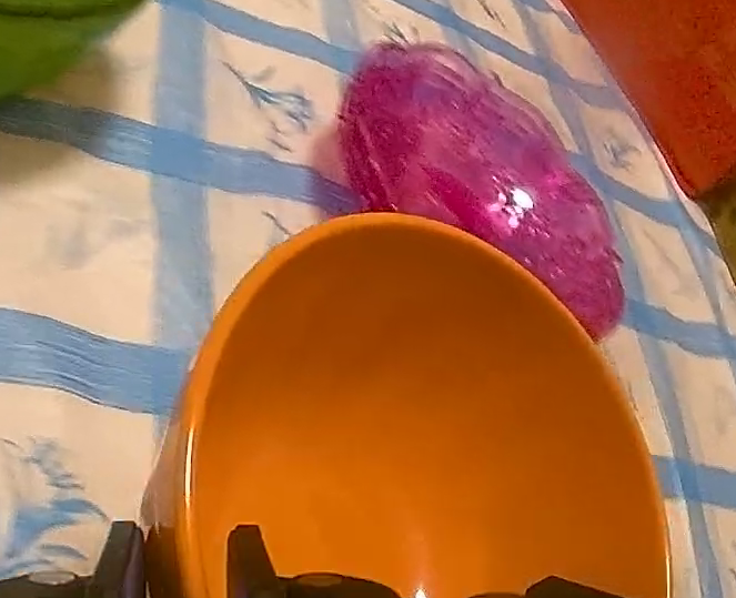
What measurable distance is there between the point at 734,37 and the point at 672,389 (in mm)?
348

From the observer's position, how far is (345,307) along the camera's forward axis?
0.670 feet

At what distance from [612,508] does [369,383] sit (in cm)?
7.7

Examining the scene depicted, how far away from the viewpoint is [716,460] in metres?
0.509

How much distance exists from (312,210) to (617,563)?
0.758ft

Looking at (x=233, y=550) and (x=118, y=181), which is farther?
(x=118, y=181)

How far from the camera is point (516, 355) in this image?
224 mm

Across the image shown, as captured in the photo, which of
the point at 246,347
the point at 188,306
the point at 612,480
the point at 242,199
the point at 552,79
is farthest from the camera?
the point at 552,79

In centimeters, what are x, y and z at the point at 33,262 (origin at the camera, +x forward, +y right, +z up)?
(28.9, -12.3, 1.5)

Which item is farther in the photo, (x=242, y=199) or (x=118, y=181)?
(x=242, y=199)

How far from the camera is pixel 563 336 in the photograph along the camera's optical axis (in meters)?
0.220

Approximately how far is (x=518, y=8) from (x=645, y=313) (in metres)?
0.318

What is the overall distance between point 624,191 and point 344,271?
1.588ft

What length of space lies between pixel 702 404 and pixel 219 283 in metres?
0.359

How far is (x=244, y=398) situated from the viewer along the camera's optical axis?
0.638 ft

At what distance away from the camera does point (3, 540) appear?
230 mm

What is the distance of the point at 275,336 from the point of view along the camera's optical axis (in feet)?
0.630

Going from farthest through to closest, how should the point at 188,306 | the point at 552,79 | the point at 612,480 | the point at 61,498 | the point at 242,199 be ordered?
1. the point at 552,79
2. the point at 242,199
3. the point at 188,306
4. the point at 61,498
5. the point at 612,480

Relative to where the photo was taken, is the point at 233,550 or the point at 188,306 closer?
the point at 233,550

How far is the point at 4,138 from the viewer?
310mm

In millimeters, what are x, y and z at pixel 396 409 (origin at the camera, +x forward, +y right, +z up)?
(227, 8, -30)

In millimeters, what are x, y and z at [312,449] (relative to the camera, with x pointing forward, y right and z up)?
(218, -14, -40)

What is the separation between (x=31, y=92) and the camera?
331 millimetres
